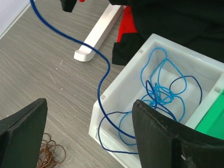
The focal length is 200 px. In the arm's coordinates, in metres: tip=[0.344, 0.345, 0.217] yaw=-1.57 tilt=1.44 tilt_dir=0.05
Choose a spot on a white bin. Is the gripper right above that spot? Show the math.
White bin: at (217, 70)
Spot straight below the gripper: (128, 148)
Offset right in the picture: about 0.127 m
Offset up in the picture: about 0.075 m
Picture right, in the arm's axes = (cos(yaw), sin(yaw)) = (cos(-1.57), sin(-1.57)) = (0.001, -1.000)
Picture up, in the arm's axes = (-sin(yaw), cos(yaw)) = (1.000, 0.001)
Move = offset right * picture right + offset up * picture up = 0.127 * (0.001, -1.000) + 0.075 * (1.000, 0.001) = (0.075, -0.127) m
New position = tip + move = (0.344, 0.345) + (0.075, -0.127) = (0.419, 0.218) m
Distance to move = sqrt(0.075^2 + (-0.127)^2) = 0.147 m
Lined up (within 0.02 m)? 0.147 >= 0.02, so no
